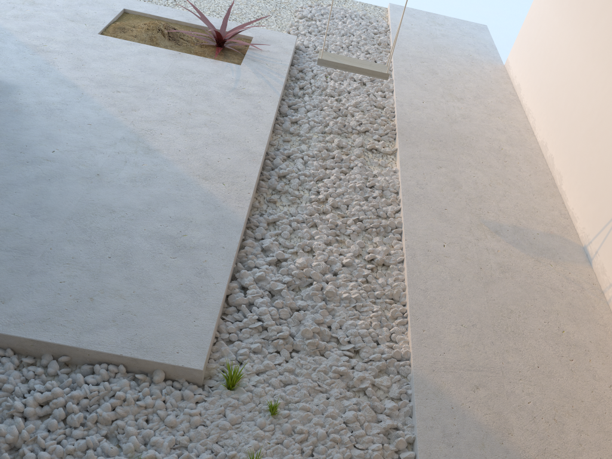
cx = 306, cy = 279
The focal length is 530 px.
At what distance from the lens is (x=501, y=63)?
16.1 feet

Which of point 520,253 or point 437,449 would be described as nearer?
point 437,449

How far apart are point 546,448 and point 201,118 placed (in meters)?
2.52

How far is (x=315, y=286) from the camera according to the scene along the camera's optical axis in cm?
243

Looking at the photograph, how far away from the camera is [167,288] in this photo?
2.19 meters

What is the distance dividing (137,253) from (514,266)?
192 centimetres

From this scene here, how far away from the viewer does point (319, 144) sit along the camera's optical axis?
132 inches

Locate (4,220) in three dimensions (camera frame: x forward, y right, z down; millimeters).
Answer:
(2290, -1309, -257)

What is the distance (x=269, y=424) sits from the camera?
1.93 meters

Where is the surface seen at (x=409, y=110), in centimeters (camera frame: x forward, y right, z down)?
(388, 76, -124)

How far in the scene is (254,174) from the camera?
286 centimetres

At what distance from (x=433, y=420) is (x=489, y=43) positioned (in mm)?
4536

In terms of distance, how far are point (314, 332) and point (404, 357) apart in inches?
15.9

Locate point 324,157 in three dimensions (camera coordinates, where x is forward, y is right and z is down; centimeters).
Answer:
(329, 12, -76)

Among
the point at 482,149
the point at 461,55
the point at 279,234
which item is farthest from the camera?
the point at 461,55

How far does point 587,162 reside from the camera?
10.4 ft

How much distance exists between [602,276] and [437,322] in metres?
1.08

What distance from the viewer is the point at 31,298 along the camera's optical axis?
2028 millimetres

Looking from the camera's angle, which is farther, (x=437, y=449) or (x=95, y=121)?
(x=95, y=121)

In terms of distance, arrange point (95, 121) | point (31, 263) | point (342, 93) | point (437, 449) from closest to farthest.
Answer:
point (437, 449) → point (31, 263) → point (95, 121) → point (342, 93)

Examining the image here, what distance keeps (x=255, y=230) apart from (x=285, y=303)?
518mm

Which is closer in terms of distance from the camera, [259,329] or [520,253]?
[259,329]

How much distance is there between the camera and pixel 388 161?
3.43 meters
